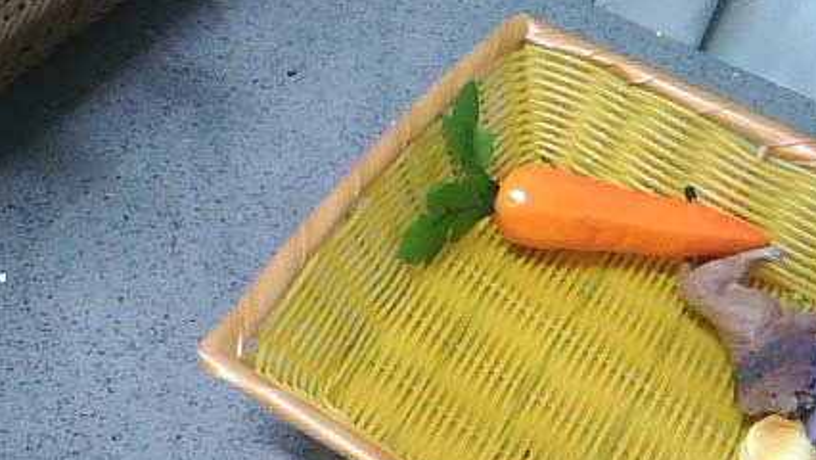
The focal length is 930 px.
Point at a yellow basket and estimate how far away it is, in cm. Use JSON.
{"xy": [541, 395], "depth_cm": 44.3}
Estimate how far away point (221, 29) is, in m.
0.578
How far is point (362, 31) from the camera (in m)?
0.594
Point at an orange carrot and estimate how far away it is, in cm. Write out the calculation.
Position in the image: (550, 209)
Endpoints: (496, 200), (766, 245)
Size in the image = sqrt((766 - 496)^2 + (245 - 200)^2) = 274 px
Physical size: about 13.8 cm
Depth = focal length * physical size / size in the image = 930 * 13.8 / 274 = 46.8 cm
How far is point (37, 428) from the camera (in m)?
0.408
